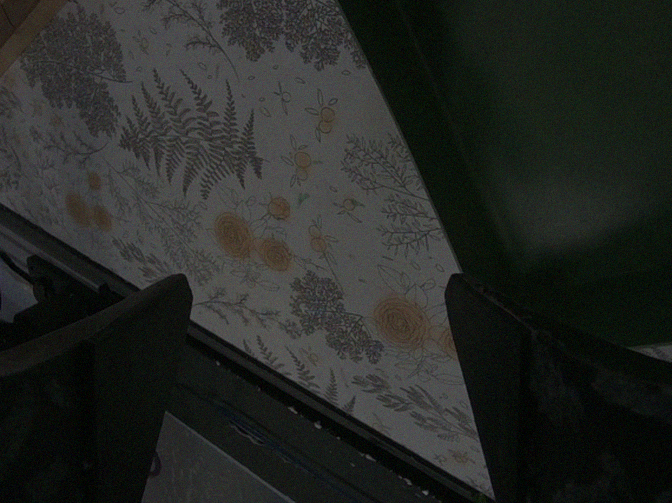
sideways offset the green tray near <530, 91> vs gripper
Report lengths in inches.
right 4

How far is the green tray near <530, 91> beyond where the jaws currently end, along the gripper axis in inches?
4

